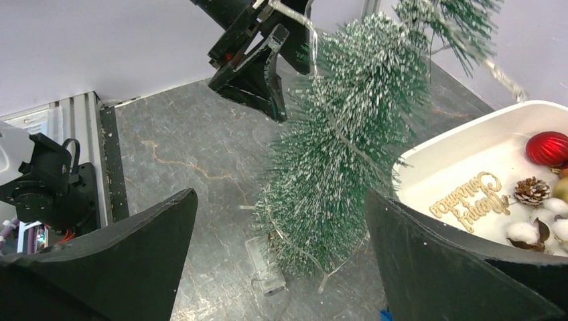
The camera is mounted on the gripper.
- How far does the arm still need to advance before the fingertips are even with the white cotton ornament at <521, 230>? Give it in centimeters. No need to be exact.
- approx. 10 cm
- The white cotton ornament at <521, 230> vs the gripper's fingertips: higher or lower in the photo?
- lower
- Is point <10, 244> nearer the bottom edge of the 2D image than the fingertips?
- yes
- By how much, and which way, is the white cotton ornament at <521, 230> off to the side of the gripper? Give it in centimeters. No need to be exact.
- right 33 cm
